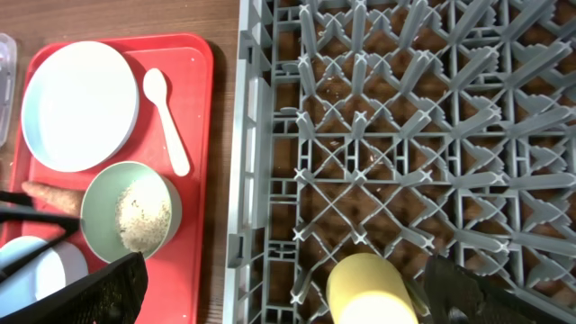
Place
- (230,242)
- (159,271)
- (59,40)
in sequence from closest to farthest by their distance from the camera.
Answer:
(230,242)
(159,271)
(59,40)

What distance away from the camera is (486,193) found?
0.956 ft

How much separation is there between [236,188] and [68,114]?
327 mm

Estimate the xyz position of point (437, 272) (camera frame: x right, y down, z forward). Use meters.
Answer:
(0.046, 0.033, 0.087)

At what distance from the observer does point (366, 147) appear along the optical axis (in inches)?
12.78

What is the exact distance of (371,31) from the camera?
33.9 cm

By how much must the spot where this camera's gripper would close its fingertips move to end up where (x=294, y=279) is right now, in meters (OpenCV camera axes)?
(0.011, 0.094, 0.224)

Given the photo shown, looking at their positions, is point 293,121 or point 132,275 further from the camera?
point 293,121

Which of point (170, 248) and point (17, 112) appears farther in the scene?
point (17, 112)

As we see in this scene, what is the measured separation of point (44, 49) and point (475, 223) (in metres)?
0.610

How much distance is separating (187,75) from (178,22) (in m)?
0.085

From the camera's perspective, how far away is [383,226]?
32.0cm

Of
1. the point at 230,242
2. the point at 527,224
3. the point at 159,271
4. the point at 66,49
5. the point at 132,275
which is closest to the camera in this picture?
the point at 132,275

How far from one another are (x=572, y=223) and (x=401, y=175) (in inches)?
6.34

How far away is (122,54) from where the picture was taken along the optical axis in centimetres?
41.6

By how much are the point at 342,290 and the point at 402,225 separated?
0.121 meters

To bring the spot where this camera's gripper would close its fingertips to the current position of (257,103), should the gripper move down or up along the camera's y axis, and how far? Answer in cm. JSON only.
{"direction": "up", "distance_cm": 9.4}

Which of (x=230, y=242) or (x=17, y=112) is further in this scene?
(x=17, y=112)

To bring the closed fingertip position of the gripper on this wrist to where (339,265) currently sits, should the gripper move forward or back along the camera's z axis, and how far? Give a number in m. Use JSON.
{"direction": "forward", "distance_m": 0.144}

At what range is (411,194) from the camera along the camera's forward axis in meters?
0.318

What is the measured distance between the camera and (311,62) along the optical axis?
13.88 inches

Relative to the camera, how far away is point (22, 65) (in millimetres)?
455

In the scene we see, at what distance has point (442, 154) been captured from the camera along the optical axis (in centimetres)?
31.0

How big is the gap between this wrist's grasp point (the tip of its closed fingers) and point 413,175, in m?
0.202

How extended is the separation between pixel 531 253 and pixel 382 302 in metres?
0.195

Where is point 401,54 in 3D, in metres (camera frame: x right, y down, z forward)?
(0.135, -0.124, 0.335)

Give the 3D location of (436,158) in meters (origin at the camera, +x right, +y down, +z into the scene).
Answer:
(0.158, -0.003, 0.306)
